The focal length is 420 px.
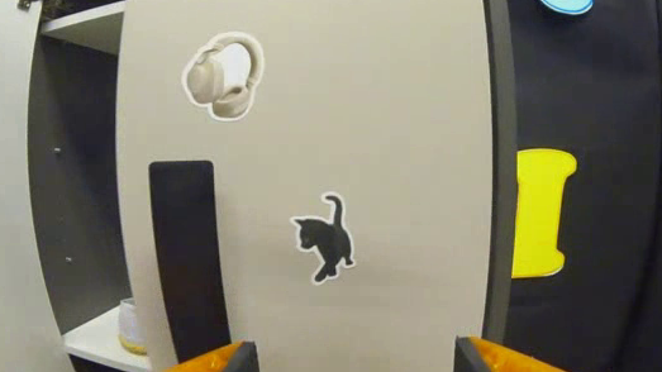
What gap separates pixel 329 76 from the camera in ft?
0.944

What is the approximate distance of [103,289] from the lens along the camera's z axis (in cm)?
51.2

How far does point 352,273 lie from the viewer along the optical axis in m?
0.306

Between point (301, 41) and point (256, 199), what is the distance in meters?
0.139

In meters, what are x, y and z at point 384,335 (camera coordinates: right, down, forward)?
(0.043, 0.142, 0.313)

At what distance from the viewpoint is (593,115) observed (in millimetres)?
753

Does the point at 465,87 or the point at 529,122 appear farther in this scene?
the point at 529,122

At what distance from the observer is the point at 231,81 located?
0.288 meters

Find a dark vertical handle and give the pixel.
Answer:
(187, 256)

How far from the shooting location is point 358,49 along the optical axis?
0.285 metres

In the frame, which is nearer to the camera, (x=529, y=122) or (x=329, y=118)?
(x=329, y=118)

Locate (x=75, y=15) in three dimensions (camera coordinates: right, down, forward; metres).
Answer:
(-0.311, -0.224, 0.372)

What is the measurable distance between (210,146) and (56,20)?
328mm

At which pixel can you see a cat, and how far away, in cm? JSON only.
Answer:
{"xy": [325, 237], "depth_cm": 30.3}

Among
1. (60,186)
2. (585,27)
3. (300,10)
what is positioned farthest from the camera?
(585,27)

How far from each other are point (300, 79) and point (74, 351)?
0.460m

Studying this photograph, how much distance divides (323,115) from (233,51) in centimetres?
9.0

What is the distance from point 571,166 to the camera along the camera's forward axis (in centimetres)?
77.2

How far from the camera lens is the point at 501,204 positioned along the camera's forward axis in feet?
0.989
